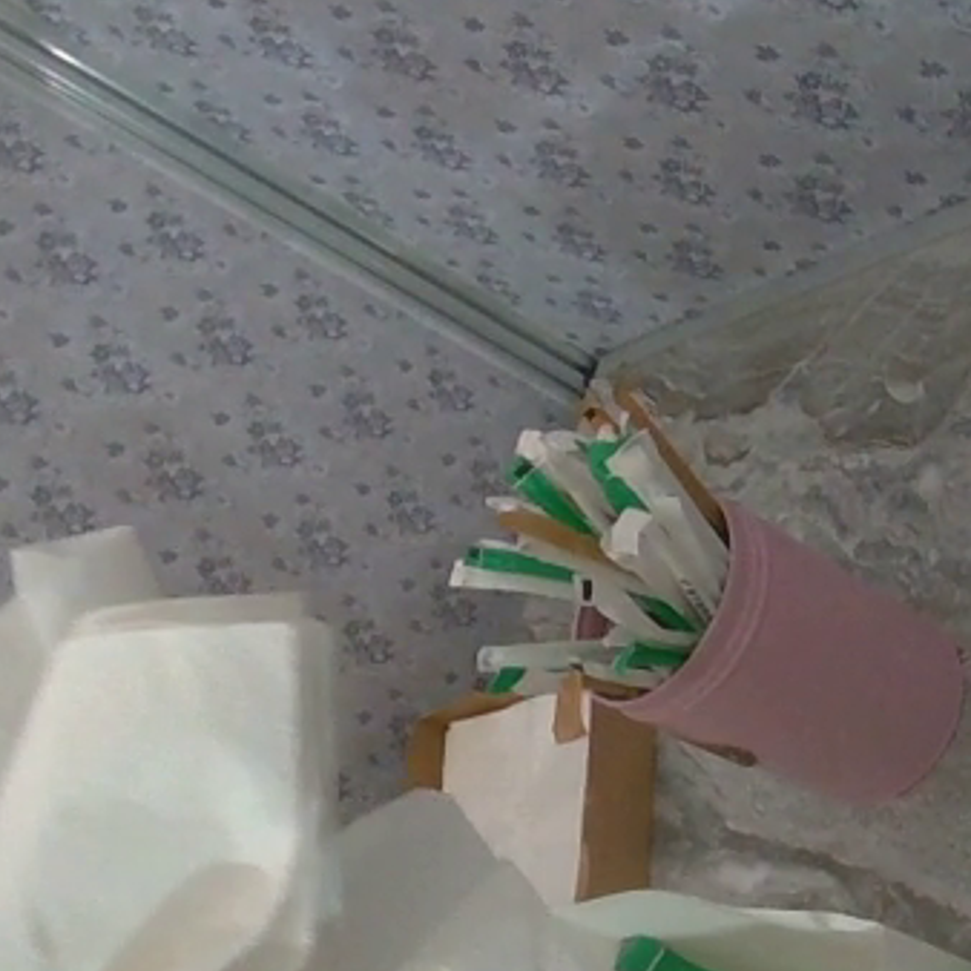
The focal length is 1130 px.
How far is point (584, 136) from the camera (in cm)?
73.6
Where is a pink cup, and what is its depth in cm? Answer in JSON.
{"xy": [820, 676], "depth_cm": 49.3}
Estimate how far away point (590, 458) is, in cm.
47.1
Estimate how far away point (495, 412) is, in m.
0.99
